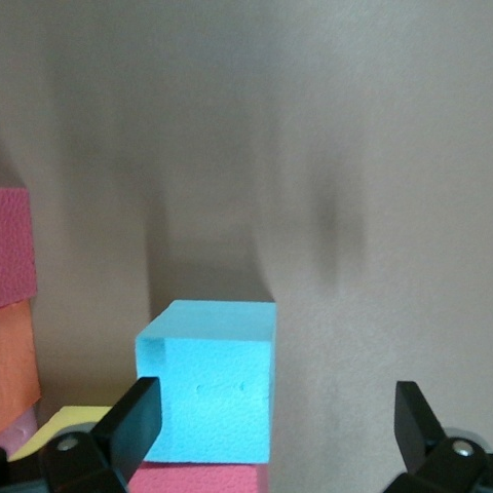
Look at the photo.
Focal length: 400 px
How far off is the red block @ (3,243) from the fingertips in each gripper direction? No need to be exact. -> 141 millimeters left, 62 millimeters up and 40 millimeters forward
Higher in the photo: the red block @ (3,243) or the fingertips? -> the red block @ (3,243)
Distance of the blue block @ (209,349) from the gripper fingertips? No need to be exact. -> 36 millimeters
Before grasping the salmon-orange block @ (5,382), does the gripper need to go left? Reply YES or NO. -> YES
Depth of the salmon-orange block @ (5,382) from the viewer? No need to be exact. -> 206 millimeters
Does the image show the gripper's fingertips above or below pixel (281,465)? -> above
